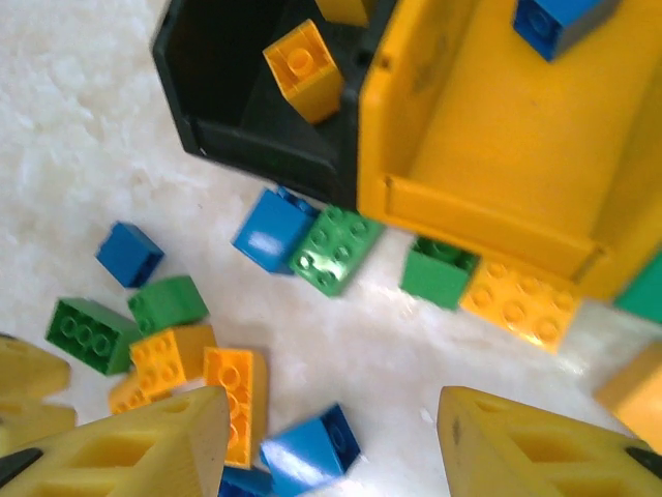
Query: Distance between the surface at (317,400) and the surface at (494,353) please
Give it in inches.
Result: 4.1in
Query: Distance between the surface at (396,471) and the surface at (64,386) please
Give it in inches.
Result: 7.6in
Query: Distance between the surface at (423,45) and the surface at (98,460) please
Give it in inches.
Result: 7.2in
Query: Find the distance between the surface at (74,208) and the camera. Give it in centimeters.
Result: 31.9cm
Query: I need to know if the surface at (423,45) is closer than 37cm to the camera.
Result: Yes
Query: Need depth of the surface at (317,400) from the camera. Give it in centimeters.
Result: 23.9cm
